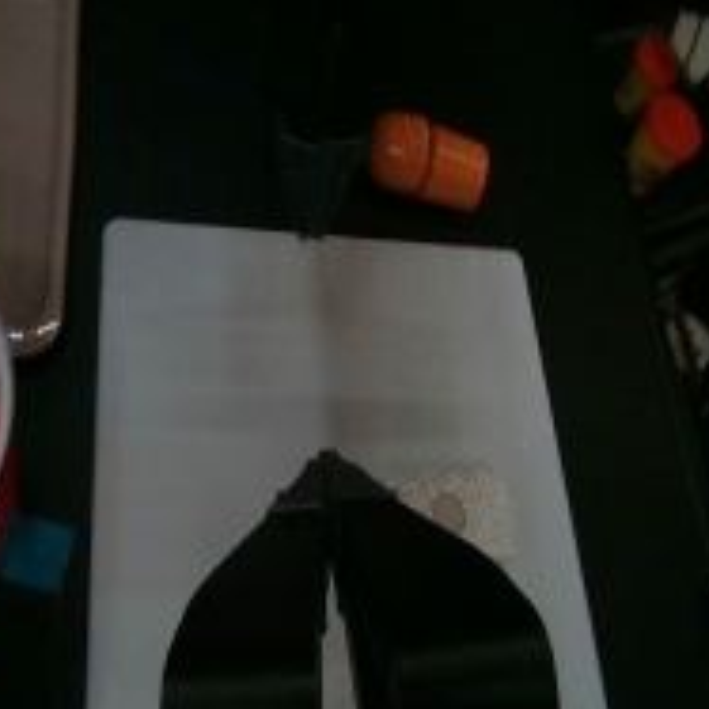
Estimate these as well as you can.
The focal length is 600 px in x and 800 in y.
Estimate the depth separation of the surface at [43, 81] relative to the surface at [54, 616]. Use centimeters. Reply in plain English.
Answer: The surface at [43, 81] sits 9.9 centimetres further back.
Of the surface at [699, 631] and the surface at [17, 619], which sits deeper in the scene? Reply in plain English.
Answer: It's the surface at [699, 631].
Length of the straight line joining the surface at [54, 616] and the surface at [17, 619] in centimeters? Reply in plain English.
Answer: ~1.7 centimetres
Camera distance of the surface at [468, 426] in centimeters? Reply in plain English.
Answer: Close to 37.1 centimetres.
